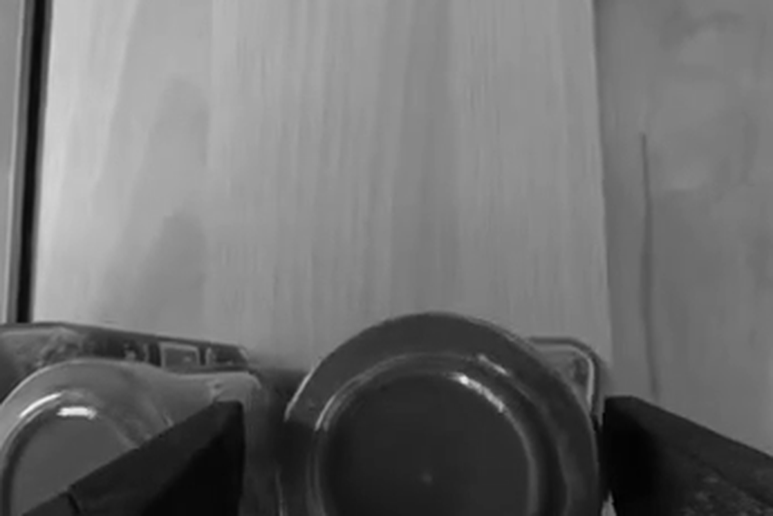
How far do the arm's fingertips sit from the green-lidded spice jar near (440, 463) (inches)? 0.6 inches
